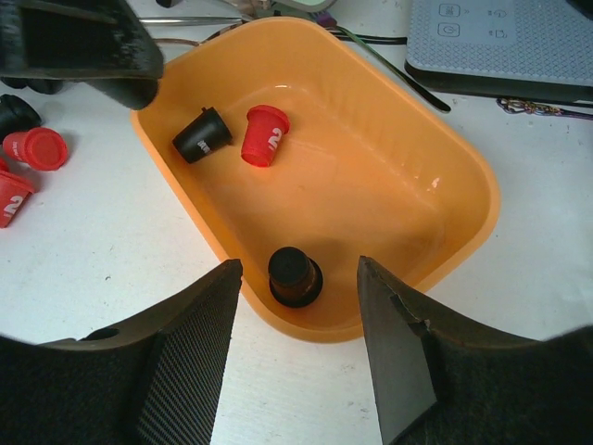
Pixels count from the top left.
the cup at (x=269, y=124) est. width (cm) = 2.7
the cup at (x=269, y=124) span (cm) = 4.8
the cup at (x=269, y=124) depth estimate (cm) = 28.5
